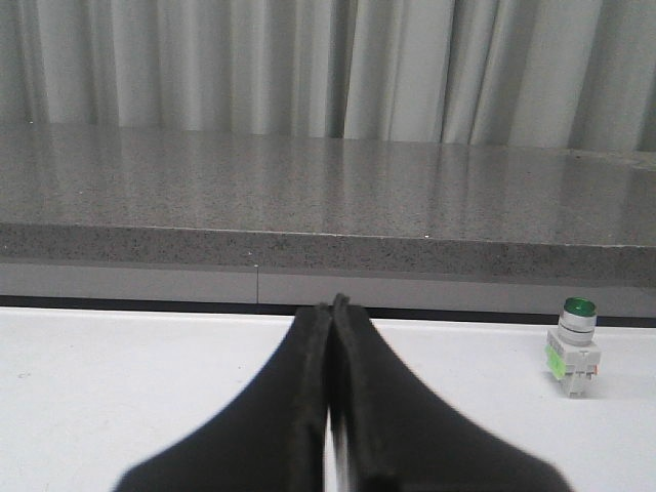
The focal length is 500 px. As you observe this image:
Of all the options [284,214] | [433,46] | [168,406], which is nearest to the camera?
[168,406]

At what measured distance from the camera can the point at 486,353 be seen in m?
0.492

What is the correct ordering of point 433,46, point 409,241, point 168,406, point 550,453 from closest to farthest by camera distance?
point 550,453, point 168,406, point 409,241, point 433,46

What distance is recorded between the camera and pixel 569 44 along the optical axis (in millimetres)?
1063

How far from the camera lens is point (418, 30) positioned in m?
1.027

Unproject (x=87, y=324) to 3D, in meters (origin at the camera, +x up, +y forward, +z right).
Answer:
(-0.102, 0.512, -0.244)

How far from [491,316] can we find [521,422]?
16.3cm

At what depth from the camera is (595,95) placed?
112.2 cm

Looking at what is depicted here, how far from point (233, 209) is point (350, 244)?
15.1cm

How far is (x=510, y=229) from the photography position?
1.804 ft

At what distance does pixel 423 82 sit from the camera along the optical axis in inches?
41.91

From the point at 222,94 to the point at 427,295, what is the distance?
2.454 ft

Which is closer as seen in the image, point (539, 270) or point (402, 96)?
point (539, 270)

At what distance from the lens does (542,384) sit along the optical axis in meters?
0.448

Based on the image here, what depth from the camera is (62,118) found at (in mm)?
1093

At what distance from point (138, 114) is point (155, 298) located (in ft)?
2.210

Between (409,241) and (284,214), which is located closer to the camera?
(409,241)

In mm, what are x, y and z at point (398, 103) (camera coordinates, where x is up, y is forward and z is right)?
(261, 1091, 150)

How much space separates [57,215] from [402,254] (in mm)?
362

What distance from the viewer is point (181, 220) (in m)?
0.535

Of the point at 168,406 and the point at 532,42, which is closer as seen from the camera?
the point at 168,406

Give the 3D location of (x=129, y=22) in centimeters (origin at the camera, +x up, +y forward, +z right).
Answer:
(40.9, 103.1, -40.5)

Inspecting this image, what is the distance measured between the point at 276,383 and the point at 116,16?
1115mm
